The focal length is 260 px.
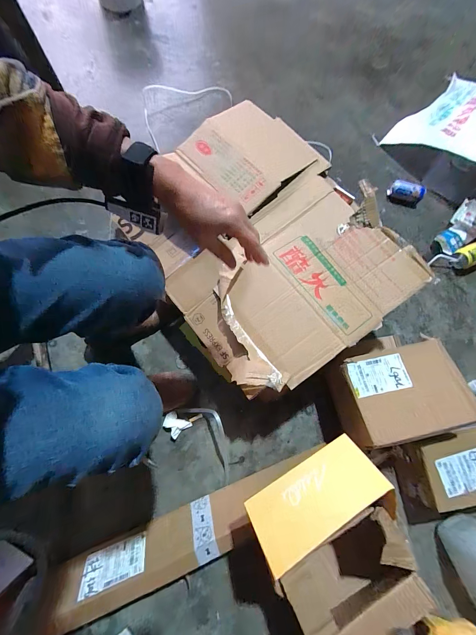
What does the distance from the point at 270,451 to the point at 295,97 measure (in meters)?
1.31

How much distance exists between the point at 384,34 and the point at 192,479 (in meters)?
1.85

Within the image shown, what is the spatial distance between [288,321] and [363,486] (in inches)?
12.13

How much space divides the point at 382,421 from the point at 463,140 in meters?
1.00

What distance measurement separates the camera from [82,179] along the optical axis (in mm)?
282

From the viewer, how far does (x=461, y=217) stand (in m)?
0.87

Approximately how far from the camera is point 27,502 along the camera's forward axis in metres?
0.62

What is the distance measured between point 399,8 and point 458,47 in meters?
0.50

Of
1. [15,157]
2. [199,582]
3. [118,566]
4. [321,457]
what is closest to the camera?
[15,157]

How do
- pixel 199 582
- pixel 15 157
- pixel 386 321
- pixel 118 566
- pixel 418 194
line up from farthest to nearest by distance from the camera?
pixel 418 194 > pixel 386 321 > pixel 199 582 > pixel 118 566 > pixel 15 157

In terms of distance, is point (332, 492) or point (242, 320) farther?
point (242, 320)

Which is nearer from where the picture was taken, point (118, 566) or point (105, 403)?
point (105, 403)

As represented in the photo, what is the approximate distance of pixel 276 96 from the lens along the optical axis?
1.04 meters

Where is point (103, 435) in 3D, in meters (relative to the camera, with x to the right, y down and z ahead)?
(-0.135, 0.119, 0.256)

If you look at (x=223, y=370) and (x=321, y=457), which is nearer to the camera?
(x=321, y=457)

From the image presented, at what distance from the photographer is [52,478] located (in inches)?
10.13

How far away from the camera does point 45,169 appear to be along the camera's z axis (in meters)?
0.27

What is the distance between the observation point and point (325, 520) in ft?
1.30

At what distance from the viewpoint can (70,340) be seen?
29.08 inches

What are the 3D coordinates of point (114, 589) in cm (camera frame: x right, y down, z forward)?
(-25.1, 55.4, 51.9)

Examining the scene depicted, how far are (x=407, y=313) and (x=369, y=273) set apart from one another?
1.006ft

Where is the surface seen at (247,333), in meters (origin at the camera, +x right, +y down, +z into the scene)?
(0.020, 0.034, 0.551)

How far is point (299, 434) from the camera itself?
69.9 centimetres
